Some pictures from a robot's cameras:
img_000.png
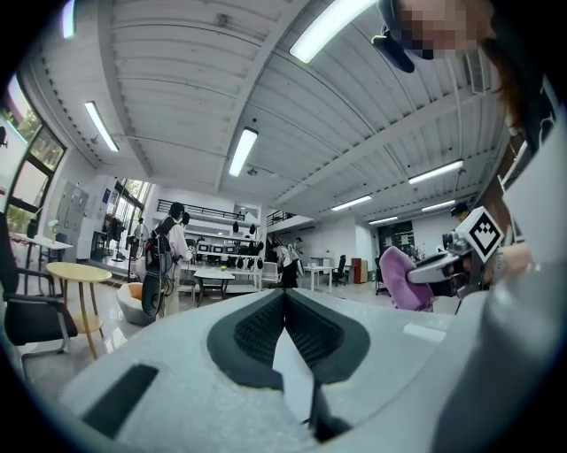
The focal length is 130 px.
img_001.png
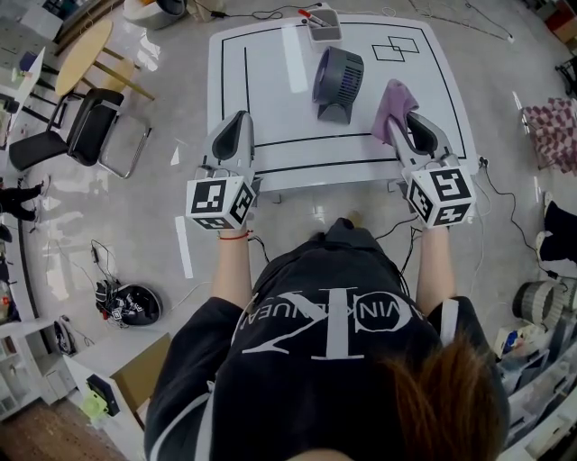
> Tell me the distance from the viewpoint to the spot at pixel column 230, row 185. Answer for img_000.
3.53 m
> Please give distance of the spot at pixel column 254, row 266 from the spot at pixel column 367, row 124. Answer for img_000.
3.74 m
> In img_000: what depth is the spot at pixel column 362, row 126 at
1.61 m
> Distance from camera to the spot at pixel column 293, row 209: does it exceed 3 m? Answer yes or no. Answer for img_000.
yes
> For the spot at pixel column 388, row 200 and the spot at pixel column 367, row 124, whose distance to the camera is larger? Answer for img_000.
the spot at pixel column 388, row 200
